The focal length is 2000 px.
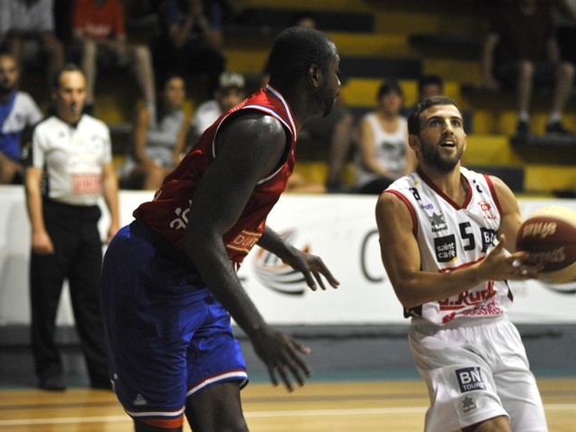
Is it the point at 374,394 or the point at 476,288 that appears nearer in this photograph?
the point at 476,288

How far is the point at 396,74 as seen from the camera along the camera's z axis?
76.8 ft

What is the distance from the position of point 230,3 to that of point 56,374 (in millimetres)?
7985

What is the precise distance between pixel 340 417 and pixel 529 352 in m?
4.49

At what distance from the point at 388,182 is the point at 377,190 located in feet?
0.49

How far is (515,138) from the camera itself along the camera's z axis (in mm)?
22147

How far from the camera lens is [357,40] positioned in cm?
2375

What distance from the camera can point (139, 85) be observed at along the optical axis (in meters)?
19.5

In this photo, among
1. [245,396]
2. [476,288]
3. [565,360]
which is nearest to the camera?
[476,288]

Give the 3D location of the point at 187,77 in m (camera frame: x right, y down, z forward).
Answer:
(-1.02, -1.41, 20.39)

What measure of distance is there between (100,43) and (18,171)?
312 cm

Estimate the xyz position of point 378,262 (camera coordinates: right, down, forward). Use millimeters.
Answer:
(729, 370, 16107)

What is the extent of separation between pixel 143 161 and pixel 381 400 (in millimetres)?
4395

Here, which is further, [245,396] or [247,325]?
[245,396]

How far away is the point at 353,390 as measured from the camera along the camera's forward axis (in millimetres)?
14467

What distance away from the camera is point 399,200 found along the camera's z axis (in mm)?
8092

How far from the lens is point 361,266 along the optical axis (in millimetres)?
15990

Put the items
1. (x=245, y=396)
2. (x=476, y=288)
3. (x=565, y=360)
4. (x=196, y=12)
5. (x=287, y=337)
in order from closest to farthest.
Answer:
(x=287, y=337) < (x=476, y=288) < (x=245, y=396) < (x=565, y=360) < (x=196, y=12)

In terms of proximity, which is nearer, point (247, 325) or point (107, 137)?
point (247, 325)

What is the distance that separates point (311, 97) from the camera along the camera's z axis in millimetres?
6242

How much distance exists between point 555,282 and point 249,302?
230cm

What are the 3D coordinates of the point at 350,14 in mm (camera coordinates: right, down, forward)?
(747, -2415, 23966)

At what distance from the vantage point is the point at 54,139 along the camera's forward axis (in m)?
14.0
